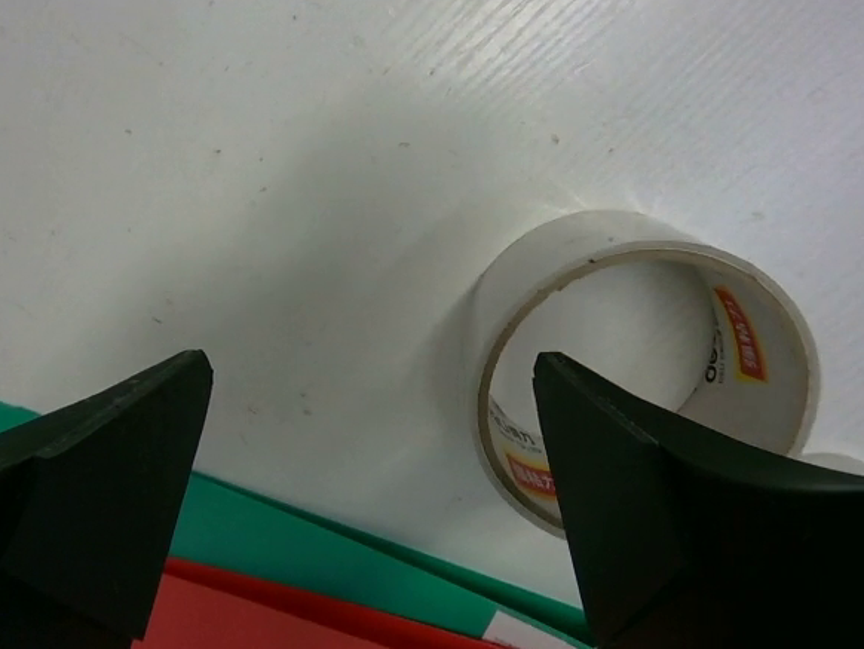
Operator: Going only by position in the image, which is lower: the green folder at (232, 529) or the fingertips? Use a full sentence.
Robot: In the image, the green folder at (232, 529) appears lower than the fingertips.
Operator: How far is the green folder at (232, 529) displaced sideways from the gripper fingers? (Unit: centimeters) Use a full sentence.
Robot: The side offset from the fingertips to the green folder at (232, 529) works out to 5.3 centimeters left.
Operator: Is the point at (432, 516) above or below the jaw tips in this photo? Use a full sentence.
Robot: In the photo, the point at (432, 516) is below the jaw tips.
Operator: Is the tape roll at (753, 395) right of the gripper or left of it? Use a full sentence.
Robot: To center on the tape roll at (753, 395), the arm must translate right.
